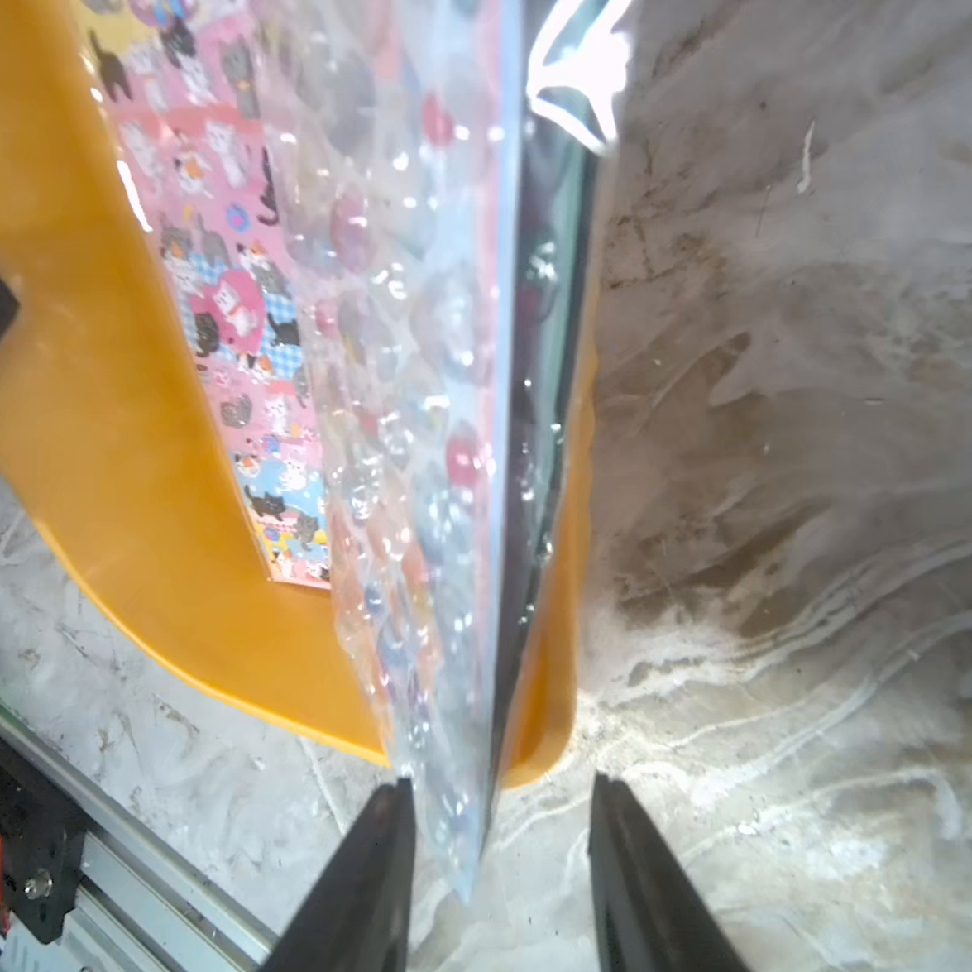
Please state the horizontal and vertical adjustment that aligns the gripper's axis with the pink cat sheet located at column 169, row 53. 79 mm left; 116 mm up
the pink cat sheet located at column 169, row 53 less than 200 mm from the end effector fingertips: Yes
